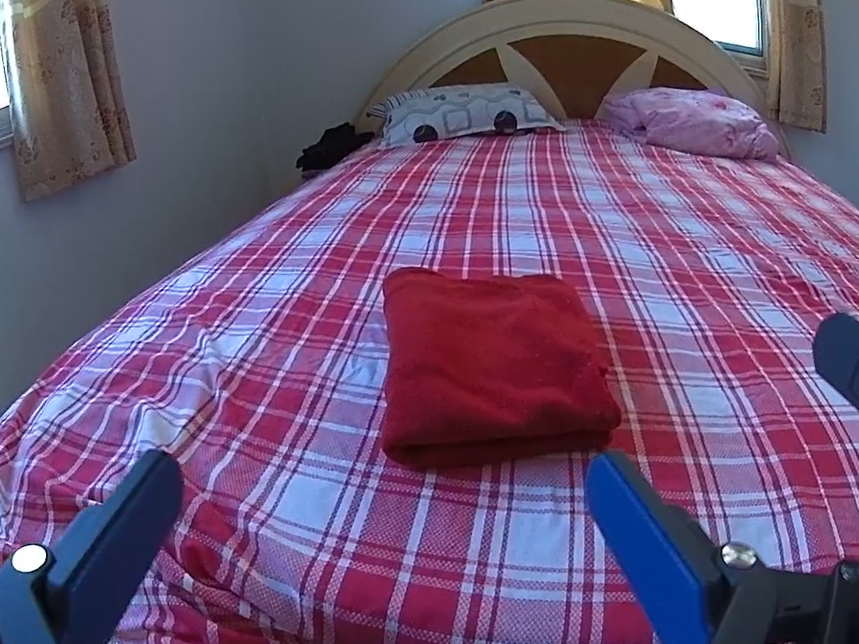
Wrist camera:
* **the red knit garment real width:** 18cm
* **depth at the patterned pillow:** 155cm
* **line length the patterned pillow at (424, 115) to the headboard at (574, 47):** 80cm
